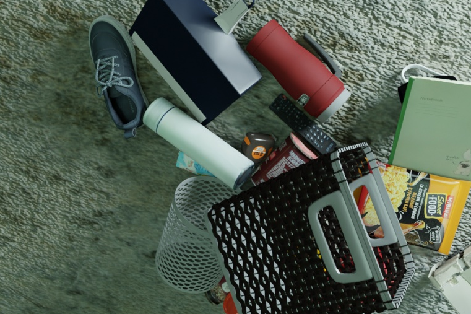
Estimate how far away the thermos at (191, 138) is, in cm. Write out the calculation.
Edges: (148, 106), (247, 178)
Real size parallel to the image plane: about 23.8 cm
Size in the image = sqrt((247 - 148)^2 + (178 - 106)^2) = 122 px
Focal length: about 570 px
Distance = focal length * real size / size in the image = 570 * 23.8 / 122 = 111.2 cm
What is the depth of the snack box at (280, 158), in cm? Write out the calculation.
Edges: (298, 138), (254, 184)
Real size parallel to the image plane: about 12.6 cm
Size in the image = sqrt((298 - 254)^2 + (184 - 138)^2) = 64 px
Distance = focal length * real size / size in the image = 570 * 12.6 / 64 = 112.2 cm
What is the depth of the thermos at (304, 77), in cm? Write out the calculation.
Edges: (263, 26), (339, 107)
Real size parallel to the image plane: about 20.7 cm
Size in the image = sqrt((339 - 263)^2 + (107 - 26)^2) = 111 px
Distance = focal length * real size / size in the image = 570 * 20.7 / 111 = 106.3 cm
